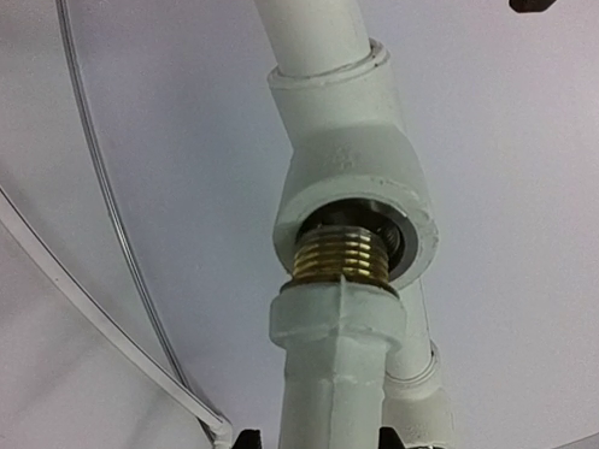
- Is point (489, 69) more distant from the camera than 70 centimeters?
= nope
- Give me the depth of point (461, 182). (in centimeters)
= 54.9
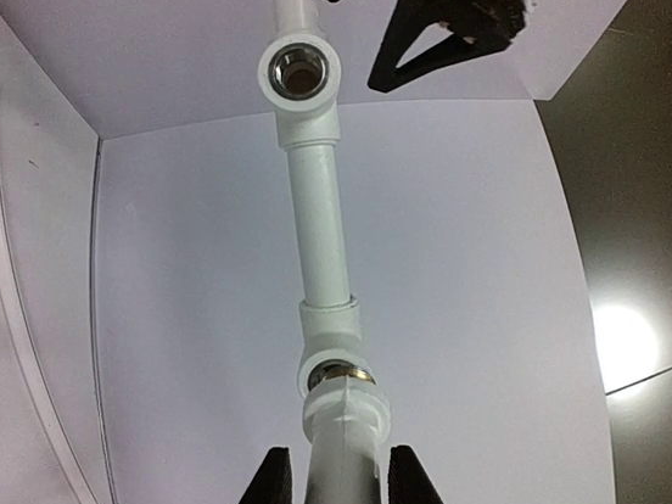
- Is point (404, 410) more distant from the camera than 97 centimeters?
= nope
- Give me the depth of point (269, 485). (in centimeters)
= 7.5
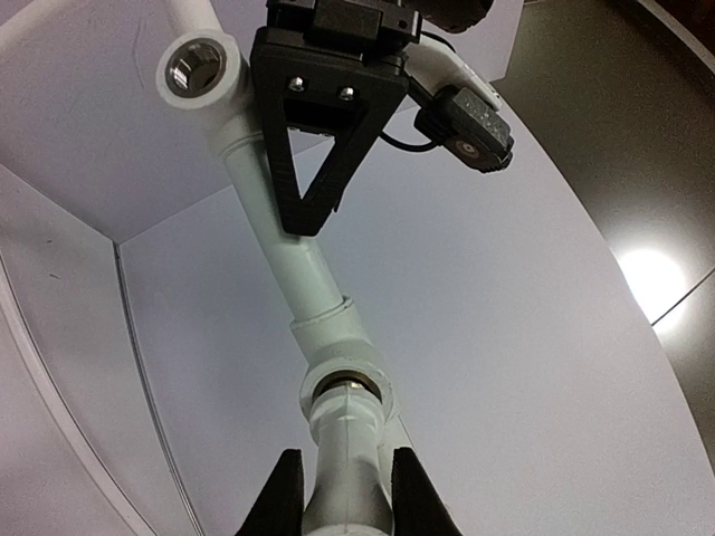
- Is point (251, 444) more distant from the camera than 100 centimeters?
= nope
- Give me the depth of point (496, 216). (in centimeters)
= 68.6
